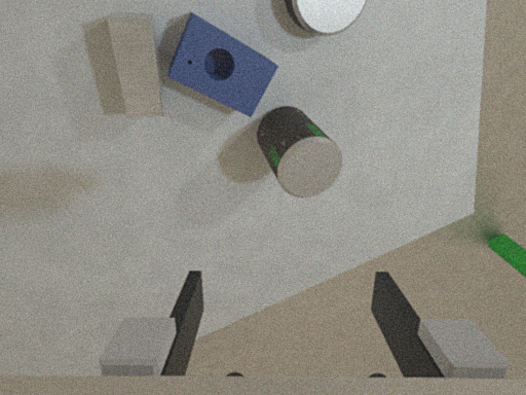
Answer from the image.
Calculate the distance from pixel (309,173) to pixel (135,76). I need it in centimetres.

20

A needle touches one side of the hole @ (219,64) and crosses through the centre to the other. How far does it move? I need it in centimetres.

3

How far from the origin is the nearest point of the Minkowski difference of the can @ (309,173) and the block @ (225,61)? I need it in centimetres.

3

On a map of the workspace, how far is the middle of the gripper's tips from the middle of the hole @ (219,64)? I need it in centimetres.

4

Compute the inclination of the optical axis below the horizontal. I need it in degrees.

54

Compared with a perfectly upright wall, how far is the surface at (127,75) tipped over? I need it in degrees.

90

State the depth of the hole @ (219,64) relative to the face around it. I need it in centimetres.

3

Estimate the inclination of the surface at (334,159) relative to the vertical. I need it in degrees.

88

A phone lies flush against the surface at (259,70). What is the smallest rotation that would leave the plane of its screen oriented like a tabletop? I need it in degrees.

0

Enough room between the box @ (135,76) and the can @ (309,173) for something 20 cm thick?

No.

